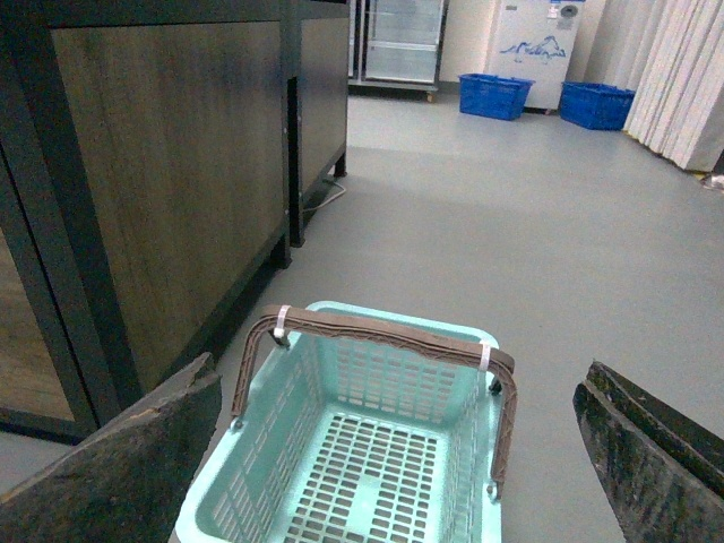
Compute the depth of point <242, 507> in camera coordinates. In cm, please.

48.5 cm

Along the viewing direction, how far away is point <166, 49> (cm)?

55.5 cm

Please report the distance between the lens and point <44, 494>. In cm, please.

6.2 cm

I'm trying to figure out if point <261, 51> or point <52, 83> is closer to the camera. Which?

Point <52, 83>

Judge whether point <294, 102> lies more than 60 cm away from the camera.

Yes

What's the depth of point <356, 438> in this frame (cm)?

70.5 cm

